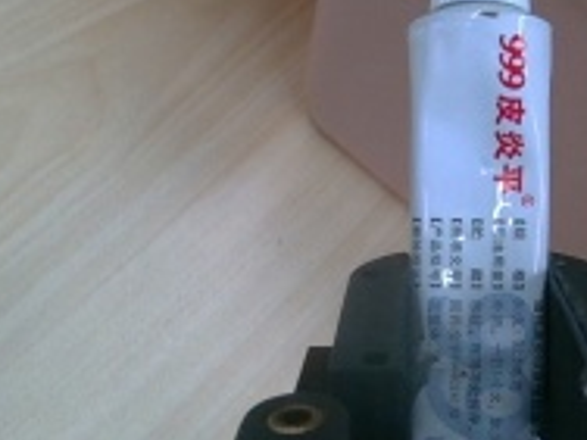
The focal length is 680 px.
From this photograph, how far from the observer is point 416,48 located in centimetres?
10.1

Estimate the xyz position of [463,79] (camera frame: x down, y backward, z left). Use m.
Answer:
(-0.020, -0.095, -0.024)

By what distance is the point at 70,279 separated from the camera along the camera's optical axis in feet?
0.73

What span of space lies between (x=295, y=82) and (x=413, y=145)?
0.17 m

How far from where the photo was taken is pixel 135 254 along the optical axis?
229 mm

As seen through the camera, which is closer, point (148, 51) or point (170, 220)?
point (170, 220)

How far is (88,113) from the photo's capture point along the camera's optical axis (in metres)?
0.25

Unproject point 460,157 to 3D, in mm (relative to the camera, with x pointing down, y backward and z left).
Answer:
(-9, -95, -24)

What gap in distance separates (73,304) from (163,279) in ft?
0.09

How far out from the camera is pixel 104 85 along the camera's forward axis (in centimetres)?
25.2

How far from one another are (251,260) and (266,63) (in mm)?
78

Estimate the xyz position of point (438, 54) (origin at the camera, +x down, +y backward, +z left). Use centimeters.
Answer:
(-2.4, -9.6, -2.1)

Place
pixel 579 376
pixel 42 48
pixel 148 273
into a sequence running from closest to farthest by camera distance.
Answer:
pixel 579 376 → pixel 148 273 → pixel 42 48

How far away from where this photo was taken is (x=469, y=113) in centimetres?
9.4

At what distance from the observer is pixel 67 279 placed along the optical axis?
223 mm

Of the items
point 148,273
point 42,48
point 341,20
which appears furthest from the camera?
point 42,48

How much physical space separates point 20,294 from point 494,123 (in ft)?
0.56

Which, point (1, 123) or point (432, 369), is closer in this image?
point (432, 369)

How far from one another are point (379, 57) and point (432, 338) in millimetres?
123

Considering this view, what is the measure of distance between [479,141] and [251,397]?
0.14m

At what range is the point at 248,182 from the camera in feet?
0.80

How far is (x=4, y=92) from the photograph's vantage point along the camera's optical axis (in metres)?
0.25

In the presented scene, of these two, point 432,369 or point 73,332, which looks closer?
point 432,369
